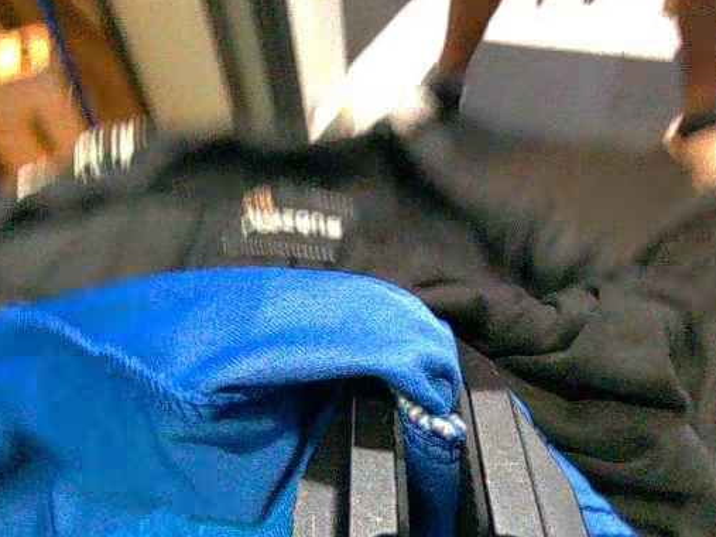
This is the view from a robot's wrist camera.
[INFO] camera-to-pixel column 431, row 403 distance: 77 mm
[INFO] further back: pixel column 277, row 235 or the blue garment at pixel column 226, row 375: pixel column 277, row 235
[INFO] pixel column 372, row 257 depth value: 167 mm
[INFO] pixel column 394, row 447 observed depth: 74 mm
